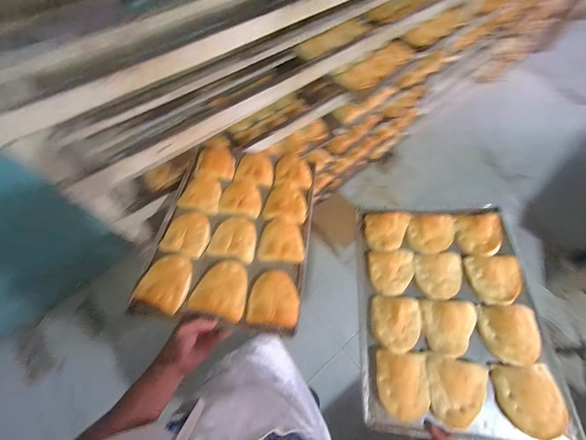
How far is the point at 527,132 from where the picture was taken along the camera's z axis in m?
1.69

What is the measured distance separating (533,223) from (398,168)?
0.91m

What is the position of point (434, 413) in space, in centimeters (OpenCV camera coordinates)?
(24.1, 33.0, 43.4)

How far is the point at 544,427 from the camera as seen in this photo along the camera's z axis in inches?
15.63

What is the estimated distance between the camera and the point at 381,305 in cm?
52.1

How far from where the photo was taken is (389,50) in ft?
2.98

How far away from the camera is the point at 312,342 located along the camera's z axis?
4.409ft

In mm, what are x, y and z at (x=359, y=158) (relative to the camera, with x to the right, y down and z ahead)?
(344, -318, 1319)

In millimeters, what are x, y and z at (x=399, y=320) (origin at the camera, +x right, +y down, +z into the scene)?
(208, 197, 499)

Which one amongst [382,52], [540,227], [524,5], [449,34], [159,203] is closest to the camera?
[159,203]

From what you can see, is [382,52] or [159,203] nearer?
[159,203]

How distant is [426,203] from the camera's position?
67.46 inches

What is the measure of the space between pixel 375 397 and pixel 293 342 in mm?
987

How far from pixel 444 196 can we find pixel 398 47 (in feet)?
3.48

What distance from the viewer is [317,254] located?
4.932 ft

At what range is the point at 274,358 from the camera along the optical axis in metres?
0.76

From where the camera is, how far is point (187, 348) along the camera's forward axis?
458 mm

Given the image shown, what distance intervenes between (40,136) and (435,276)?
795mm

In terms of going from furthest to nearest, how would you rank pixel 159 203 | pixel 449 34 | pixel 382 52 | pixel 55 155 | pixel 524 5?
1. pixel 524 5
2. pixel 449 34
3. pixel 382 52
4. pixel 159 203
5. pixel 55 155

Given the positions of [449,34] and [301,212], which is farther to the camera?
[449,34]

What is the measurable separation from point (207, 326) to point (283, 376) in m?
0.32

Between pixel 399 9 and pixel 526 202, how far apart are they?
153.8 cm

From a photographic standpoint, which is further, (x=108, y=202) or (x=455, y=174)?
(x=455, y=174)
